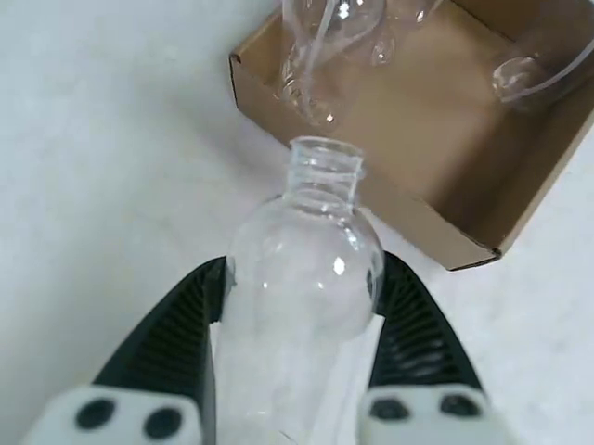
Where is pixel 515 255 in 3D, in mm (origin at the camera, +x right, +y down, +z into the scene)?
(130, 20, 259)

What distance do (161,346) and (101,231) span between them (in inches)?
6.43

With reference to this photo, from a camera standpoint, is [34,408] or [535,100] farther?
[535,100]

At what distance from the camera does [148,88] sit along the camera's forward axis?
0.858 feet

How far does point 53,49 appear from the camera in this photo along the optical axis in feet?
0.860

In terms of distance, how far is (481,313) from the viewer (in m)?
0.245

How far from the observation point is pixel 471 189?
0.270m

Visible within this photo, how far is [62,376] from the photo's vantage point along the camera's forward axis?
21.3 cm

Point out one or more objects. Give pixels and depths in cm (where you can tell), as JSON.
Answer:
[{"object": "cardboard box", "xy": [419, 232], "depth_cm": 23.9}, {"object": "uncapped clear bottle", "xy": [302, 232]}]

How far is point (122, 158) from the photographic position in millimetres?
247

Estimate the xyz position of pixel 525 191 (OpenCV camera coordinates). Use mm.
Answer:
(121, -17, 231)

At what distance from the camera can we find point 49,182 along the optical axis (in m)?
0.239

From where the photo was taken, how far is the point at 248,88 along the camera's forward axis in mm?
233

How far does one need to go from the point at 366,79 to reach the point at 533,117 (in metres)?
0.118

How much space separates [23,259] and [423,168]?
0.239m

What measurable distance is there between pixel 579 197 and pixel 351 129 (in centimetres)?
15.8
